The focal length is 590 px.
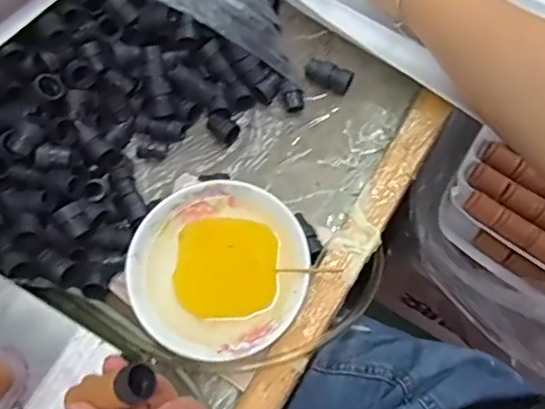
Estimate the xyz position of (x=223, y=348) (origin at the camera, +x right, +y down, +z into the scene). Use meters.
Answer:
(-0.035, 0.104, 0.426)

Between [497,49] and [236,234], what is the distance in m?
0.23

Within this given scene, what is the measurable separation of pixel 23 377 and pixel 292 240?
0.21 metres

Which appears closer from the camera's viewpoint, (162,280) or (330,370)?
(162,280)

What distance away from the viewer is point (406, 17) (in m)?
0.48

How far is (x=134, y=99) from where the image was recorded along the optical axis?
50.3cm

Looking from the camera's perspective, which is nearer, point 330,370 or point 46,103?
point 46,103

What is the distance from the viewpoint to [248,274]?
0.45m

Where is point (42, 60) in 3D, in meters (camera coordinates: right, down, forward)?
(-0.178, -0.111, 0.458)

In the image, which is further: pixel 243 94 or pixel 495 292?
pixel 495 292

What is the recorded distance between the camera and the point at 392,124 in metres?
0.51

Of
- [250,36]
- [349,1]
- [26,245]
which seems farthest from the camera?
[349,1]

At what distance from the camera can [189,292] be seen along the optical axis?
0.44 meters

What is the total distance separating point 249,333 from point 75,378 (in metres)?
0.12

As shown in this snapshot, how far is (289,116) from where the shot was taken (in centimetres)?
51.4

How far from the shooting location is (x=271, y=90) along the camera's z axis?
0.51 metres

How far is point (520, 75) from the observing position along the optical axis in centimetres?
38.9

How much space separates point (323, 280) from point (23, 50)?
285mm

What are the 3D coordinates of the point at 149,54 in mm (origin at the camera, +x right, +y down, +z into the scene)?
(-100, -121, 478)

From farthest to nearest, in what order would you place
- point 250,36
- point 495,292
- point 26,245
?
point 495,292
point 250,36
point 26,245

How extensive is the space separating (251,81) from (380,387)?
0.927 feet

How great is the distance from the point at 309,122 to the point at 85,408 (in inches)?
11.64

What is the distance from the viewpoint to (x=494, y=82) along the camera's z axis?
1.342 feet
